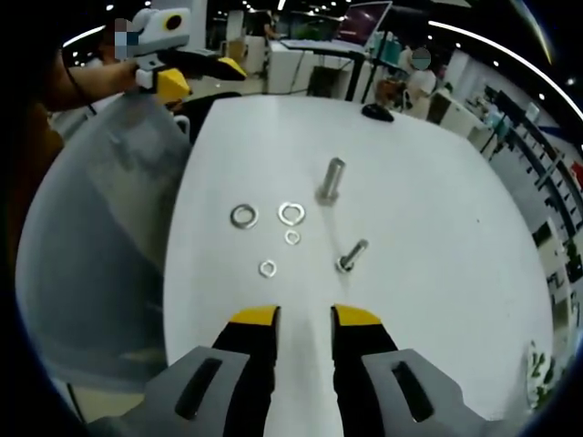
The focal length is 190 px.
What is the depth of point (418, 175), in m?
0.344
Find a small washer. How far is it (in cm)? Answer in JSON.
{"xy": [286, 205], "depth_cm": 25.2}
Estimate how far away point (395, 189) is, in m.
0.303
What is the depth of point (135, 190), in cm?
20.3
